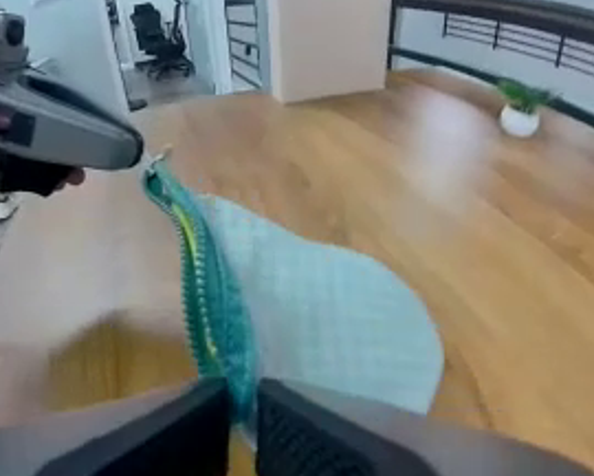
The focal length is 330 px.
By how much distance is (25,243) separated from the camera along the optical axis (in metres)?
0.296

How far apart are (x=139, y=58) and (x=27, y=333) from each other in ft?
17.005

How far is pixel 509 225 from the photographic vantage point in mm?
319

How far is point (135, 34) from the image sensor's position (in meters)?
3.921

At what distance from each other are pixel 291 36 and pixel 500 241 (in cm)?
46.2

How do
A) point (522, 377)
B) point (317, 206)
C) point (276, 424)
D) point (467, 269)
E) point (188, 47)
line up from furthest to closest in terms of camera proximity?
point (188, 47) → point (317, 206) → point (467, 269) → point (522, 377) → point (276, 424)

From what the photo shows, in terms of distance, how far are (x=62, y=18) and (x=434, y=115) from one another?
2.954m

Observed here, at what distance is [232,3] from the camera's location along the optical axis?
249.6cm

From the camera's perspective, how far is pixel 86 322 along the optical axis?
0.743 ft

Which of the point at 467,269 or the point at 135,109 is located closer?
the point at 467,269

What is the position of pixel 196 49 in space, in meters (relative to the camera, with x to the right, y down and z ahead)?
(-1.100, -2.140, 3.298)

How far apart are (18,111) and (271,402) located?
0.187 meters

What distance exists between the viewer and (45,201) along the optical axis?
35.9 cm

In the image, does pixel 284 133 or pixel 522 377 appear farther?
pixel 284 133

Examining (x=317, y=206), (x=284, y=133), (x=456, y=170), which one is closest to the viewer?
(x=317, y=206)

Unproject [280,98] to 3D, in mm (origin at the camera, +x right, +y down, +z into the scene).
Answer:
(-27, -265, 596)

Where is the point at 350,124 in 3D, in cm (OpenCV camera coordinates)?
(8.9, -17.9, 51.1)

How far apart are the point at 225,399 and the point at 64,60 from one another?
3.167m

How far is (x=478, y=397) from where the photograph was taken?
0.190m

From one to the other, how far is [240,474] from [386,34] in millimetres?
713

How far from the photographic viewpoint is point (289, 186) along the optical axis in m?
0.372

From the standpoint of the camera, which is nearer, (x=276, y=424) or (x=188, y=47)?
(x=276, y=424)

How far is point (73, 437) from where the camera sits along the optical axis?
60 mm
